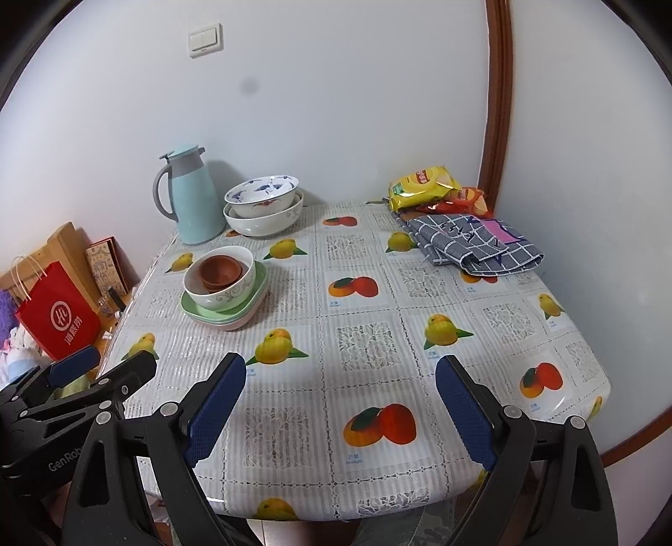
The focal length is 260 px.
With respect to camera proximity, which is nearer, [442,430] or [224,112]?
[442,430]

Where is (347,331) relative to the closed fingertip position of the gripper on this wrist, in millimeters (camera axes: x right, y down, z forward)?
(8, 28, 236)

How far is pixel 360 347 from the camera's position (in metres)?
0.343

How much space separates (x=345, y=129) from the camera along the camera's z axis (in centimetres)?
58.1

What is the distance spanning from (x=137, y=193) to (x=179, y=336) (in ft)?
1.771

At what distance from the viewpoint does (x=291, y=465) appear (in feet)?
0.744

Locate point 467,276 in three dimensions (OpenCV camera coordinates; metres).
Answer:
(0.234, -0.018, 0.441)

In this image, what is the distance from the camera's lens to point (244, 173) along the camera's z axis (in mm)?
613

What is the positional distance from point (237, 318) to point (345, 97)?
572 millimetres

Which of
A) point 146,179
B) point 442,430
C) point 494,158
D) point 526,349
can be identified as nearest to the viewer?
point 442,430

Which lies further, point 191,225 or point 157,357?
point 191,225

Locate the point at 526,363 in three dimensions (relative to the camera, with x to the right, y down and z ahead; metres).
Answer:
(0.275, 0.114, 0.299)

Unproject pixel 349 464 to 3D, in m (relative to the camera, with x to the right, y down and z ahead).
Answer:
(0.008, 0.189, 0.228)

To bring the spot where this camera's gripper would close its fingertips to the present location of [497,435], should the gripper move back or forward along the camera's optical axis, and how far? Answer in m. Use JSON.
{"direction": "back", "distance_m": 0.066}

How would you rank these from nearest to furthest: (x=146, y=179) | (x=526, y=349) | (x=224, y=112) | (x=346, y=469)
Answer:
(x=346, y=469) → (x=526, y=349) → (x=224, y=112) → (x=146, y=179)

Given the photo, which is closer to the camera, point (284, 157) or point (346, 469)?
point (346, 469)

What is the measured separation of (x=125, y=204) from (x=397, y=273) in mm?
817

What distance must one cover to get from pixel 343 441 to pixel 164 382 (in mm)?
262

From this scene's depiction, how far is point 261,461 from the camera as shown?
227 mm

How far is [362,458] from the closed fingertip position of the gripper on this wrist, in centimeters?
18.2

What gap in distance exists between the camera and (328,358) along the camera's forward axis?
33.1 centimetres

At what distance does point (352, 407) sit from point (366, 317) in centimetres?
14.4

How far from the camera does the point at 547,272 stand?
0.520 meters

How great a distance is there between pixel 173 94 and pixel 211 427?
2.442 ft

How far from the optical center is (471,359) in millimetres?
318

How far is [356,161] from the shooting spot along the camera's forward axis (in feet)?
2.110

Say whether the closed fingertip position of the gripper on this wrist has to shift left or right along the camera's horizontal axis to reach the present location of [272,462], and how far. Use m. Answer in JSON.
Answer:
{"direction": "left", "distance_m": 0.076}
